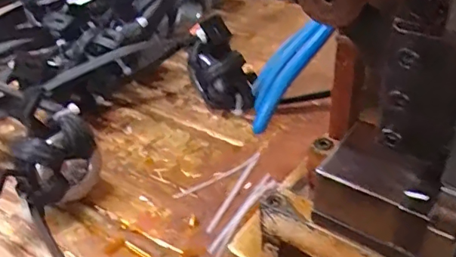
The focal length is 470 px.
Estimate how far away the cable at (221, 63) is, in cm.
52.3
